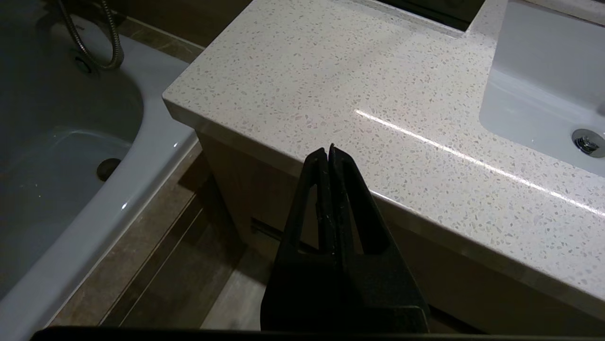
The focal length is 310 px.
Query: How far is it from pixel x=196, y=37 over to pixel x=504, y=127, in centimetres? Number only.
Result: 66.5
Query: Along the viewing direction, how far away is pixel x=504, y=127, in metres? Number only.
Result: 0.521
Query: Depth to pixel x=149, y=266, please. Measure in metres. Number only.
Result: 0.514
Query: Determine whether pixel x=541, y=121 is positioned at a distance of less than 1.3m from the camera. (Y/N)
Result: Y
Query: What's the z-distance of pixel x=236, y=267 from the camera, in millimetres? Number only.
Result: 1103
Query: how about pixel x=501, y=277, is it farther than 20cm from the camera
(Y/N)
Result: Y
